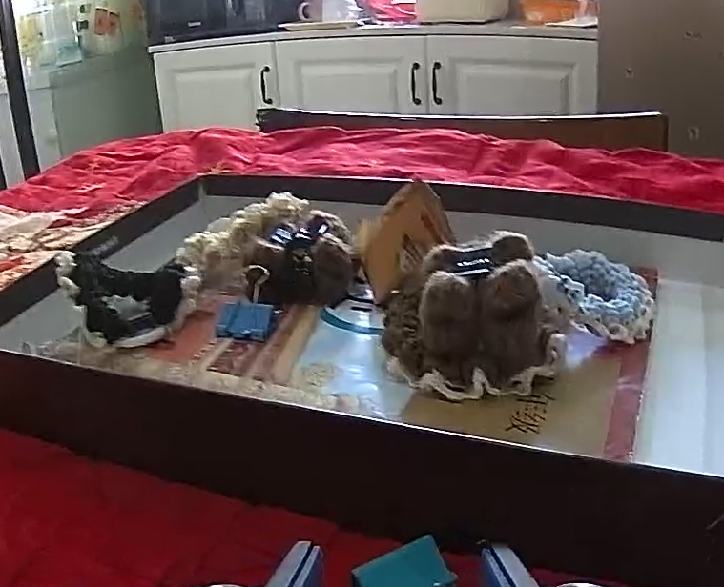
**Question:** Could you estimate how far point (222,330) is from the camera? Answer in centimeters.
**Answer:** Approximately 31.6 centimetres

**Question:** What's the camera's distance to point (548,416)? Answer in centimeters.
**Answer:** Approximately 24.2 centimetres

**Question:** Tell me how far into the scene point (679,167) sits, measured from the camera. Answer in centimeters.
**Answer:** Approximately 51.9 centimetres

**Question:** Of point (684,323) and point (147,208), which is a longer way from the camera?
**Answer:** Point (147,208)

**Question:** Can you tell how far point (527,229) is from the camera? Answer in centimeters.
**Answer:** Approximately 37.0 centimetres

